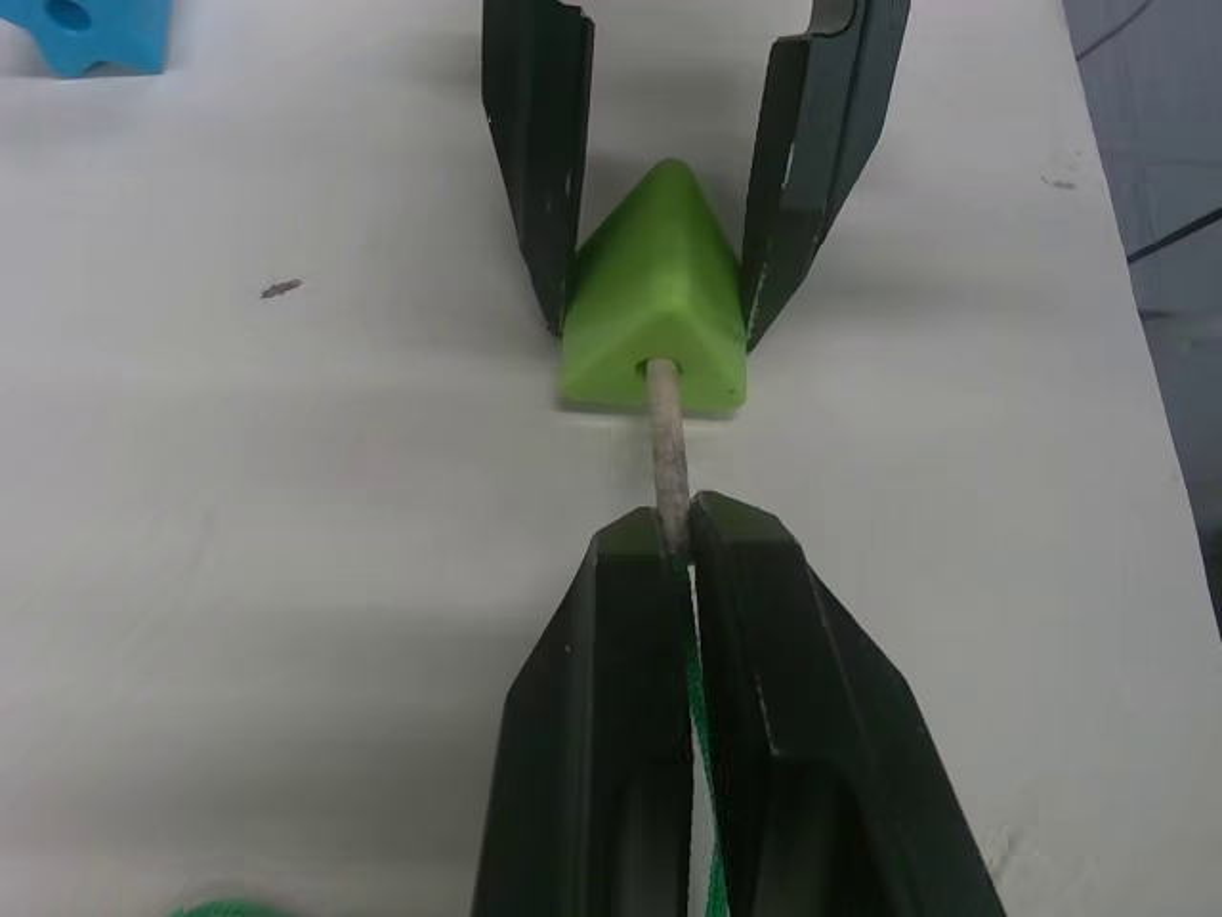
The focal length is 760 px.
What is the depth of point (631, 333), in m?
0.114
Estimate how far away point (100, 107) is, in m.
0.154
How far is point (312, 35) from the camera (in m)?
0.164
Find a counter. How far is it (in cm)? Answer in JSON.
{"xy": [289, 535], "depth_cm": 12.1}
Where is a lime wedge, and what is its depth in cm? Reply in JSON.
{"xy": [655, 297], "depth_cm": 11.1}
